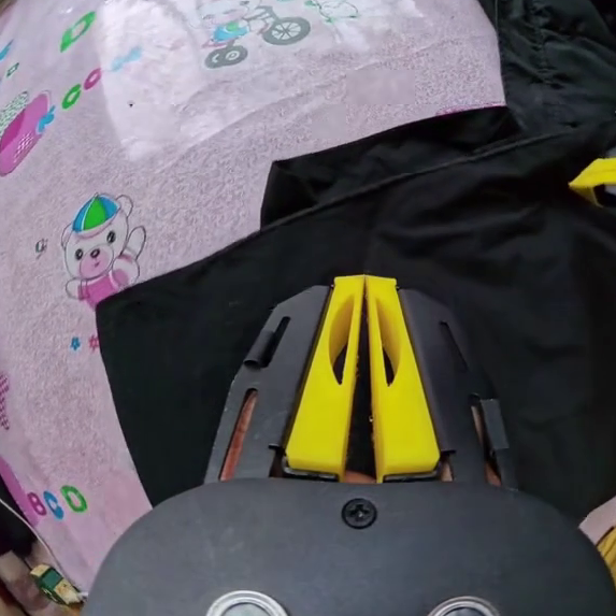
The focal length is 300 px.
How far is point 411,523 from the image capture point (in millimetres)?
46

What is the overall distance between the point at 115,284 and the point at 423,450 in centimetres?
31.3

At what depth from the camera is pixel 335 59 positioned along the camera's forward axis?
25.5cm

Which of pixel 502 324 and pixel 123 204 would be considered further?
pixel 123 204

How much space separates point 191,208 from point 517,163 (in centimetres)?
30.1

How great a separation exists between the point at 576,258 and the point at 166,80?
0.48m

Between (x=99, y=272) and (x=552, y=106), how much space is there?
20.11 inches

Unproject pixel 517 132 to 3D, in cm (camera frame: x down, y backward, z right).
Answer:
(-16.2, -20.3, 19.0)

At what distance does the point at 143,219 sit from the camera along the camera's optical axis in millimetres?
274

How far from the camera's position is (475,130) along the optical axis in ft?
0.68

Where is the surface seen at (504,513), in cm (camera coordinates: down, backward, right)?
(4.2, -4.3, 3.6)

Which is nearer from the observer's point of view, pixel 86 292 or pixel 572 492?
pixel 572 492

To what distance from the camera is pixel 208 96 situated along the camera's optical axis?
0.890 feet

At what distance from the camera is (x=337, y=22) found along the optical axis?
255 millimetres

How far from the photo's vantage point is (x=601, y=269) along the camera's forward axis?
0.19 meters

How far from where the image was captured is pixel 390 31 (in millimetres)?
248

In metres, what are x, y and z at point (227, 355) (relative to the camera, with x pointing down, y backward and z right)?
(0.036, -0.224, -0.061)

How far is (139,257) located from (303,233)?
172 millimetres

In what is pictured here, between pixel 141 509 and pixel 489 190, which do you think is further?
pixel 141 509

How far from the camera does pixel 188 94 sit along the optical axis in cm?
27.5

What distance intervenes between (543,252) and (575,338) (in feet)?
0.27
